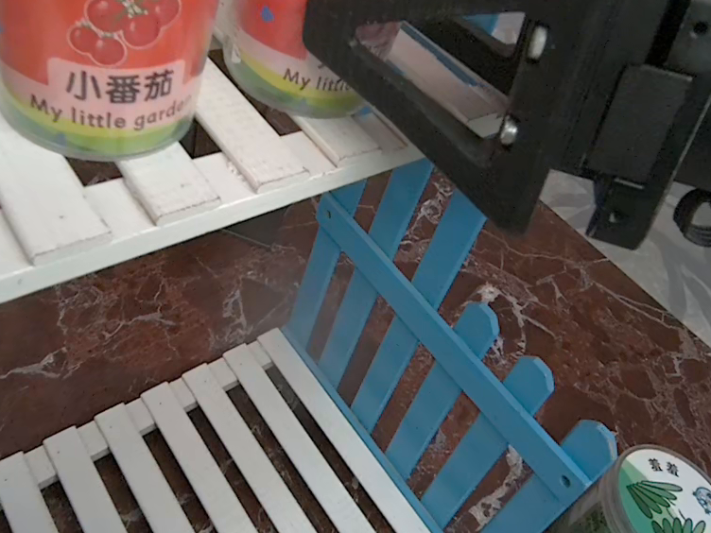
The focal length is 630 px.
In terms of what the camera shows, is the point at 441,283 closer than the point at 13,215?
No

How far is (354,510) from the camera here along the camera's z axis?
40.6 centimetres

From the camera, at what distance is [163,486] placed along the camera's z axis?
379 mm

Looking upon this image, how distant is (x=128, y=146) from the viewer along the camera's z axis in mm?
163

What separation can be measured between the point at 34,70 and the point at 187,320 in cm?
35.5

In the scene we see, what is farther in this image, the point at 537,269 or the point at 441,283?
the point at 537,269

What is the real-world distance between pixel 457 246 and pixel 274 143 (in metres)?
0.16

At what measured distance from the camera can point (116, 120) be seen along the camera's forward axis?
15.5 cm

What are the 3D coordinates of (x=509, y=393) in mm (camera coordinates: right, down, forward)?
(77, 60, 333)

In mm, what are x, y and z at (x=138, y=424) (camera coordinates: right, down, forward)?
(-138, 93, 402)

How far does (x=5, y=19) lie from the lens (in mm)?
139

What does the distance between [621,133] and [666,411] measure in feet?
1.61

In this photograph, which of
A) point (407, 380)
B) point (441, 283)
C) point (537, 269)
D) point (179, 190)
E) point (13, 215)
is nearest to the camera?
point (13, 215)

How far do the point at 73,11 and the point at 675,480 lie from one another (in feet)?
1.37

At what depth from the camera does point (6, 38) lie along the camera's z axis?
0.466 ft

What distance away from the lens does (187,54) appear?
0.15m

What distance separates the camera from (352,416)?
1.468 ft

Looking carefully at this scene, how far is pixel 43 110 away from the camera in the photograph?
0.15 meters

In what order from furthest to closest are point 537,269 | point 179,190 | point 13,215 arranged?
point 537,269, point 179,190, point 13,215

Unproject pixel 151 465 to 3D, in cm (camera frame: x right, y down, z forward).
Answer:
(-12.4, 11.1, 38.4)

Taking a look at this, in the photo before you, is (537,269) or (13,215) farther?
(537,269)

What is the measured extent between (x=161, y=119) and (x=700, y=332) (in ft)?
2.35

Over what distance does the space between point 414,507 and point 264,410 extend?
11.4 cm
